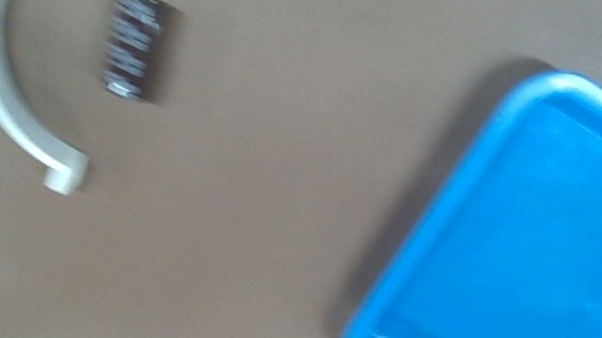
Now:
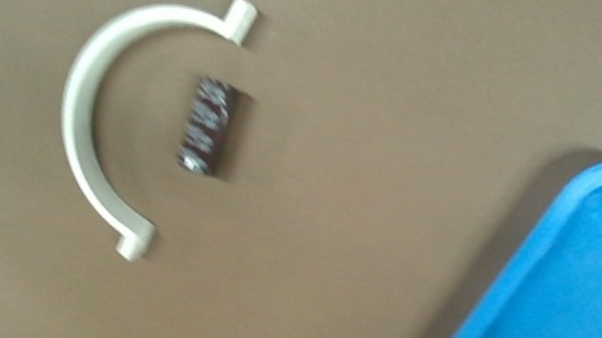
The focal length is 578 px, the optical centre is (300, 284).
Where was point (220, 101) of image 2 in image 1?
[147, 20]
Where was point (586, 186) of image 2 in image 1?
[525, 99]
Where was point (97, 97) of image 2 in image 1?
[6, 14]
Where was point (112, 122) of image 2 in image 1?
[24, 43]
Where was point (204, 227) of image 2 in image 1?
[139, 154]
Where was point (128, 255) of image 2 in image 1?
[61, 189]
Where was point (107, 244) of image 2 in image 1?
[34, 177]
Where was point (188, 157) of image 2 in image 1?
[116, 82]
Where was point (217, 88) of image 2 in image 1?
[142, 3]
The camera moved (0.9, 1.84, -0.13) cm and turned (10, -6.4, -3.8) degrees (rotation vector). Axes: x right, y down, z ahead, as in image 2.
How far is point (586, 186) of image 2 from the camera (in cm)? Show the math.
Same point in image 1: (525, 99)
Lens distortion: small
Corrected for the turn = (525, 99) rotated by (-10, 6.4, 3.8) degrees = (602, 216)
Disparity in y = 216 - 186 = 30 px
Pixels from centre = 216 - 284 = -68 px
Depth = (focal length * move down - pixels from centre * move ahead) / disparity = (578 * 1.84 - (-68) * (-0.13)) / 30 = (1063.52 - 8.84) / 30 = 1054.68 / 30 = 35.2 cm
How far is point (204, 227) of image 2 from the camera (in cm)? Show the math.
Same point in image 1: (139, 154)
Lens distortion: small
Corrected for the turn = (139, 154) rotated by (-10, 6.4, 3.8) degrees = (215, 251)
Disparity in y = 251 - 227 = 24 px
Pixels from centre = 251 - 284 = -33 px
Depth = (focal length * move down - pixels from centre * move ahead) / disparity = (578 * 1.84 - (-33) * (-0.13)) / 24 = (1063.52 - 4.29) / 24 = 1059.23 / 24 = 44.1 cm
